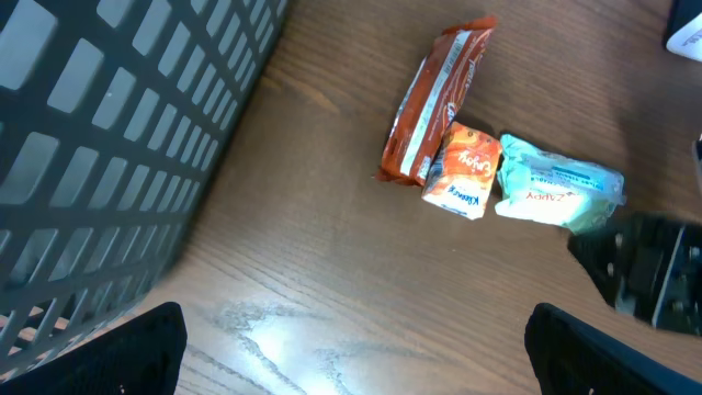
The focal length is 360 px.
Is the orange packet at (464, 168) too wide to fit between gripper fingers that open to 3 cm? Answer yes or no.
Yes
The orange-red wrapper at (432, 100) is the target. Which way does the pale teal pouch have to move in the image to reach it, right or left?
Left
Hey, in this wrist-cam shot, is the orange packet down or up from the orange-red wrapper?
Down
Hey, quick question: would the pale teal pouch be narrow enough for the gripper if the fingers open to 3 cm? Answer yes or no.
No
